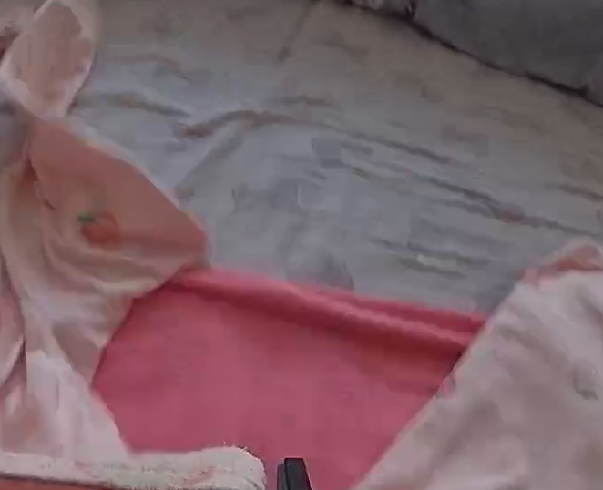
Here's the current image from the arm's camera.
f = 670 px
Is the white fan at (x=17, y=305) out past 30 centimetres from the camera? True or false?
White fan not visible
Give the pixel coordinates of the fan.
Not in this picture
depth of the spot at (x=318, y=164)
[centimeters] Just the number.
61.5
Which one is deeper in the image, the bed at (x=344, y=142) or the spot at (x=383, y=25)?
spot at (x=383, y=25)
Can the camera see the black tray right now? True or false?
False
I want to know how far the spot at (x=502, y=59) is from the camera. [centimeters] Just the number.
79.2
